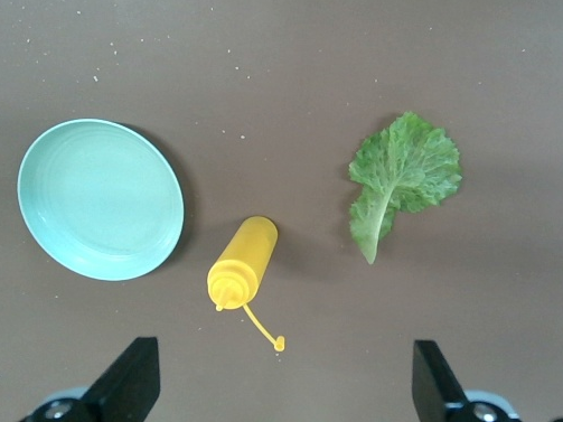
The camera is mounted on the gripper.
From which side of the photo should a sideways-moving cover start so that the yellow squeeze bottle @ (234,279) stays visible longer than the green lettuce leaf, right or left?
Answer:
right
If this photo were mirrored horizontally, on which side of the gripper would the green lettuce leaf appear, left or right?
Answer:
left
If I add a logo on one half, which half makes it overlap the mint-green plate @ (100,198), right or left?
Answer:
left
